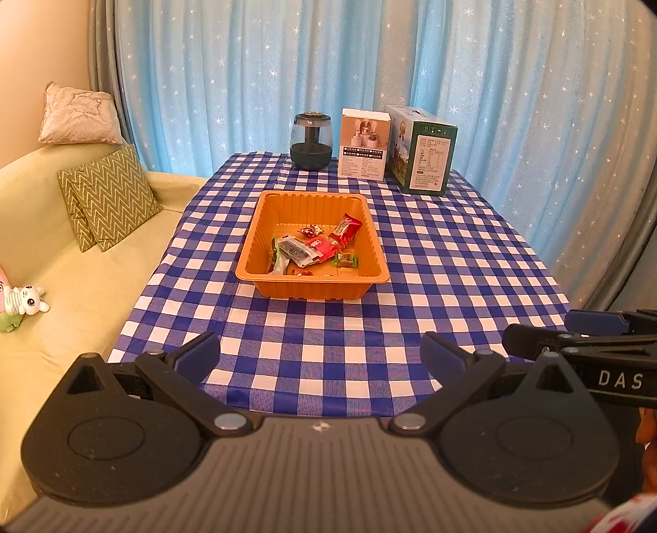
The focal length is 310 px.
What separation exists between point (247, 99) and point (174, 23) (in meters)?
0.550

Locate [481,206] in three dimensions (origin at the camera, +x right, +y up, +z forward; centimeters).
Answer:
(44.9, 14.8, 76.6)

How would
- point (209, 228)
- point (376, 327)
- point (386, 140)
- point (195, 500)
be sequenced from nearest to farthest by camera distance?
point (195, 500) < point (376, 327) < point (209, 228) < point (386, 140)

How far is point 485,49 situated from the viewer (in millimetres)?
716

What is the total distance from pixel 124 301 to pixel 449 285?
956 millimetres

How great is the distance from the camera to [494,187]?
1.029 meters

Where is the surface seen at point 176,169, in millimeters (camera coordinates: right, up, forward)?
(-726, 454, 1379)

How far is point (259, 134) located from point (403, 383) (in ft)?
3.682

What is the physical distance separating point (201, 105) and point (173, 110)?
16.1 centimetres

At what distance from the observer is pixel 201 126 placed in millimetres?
1222

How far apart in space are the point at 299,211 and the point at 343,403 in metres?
0.407

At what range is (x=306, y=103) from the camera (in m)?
1.035

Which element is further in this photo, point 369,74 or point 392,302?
point 369,74

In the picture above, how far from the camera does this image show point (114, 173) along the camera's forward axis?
42.18 inches

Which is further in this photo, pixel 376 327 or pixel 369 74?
pixel 369 74

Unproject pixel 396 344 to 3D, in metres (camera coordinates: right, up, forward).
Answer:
(0.105, -0.118, 0.409)

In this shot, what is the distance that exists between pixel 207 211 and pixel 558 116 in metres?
1.184

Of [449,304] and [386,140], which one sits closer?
[449,304]

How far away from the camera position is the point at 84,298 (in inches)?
32.97

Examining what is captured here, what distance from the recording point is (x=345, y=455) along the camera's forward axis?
50mm

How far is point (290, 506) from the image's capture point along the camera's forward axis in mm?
37

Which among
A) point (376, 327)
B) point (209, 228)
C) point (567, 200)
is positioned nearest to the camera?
point (376, 327)

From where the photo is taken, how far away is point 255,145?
121.6 cm
